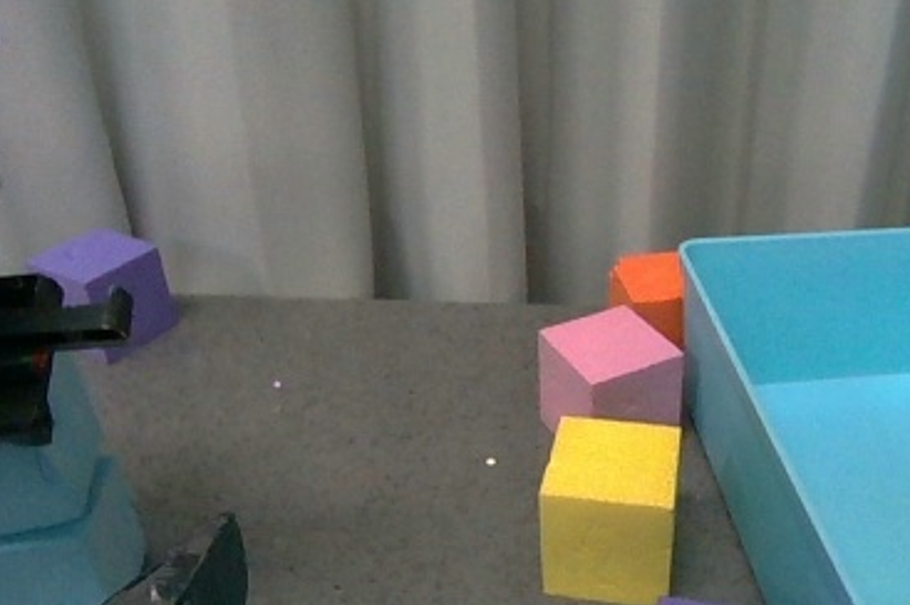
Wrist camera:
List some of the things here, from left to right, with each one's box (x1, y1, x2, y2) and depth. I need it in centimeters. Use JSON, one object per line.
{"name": "purple cube", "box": [27, 231, 176, 362], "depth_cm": 61.8}
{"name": "pink cube", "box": [538, 305, 684, 429], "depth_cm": 51.1}
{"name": "orange cube", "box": [610, 250, 684, 347], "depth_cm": 59.2}

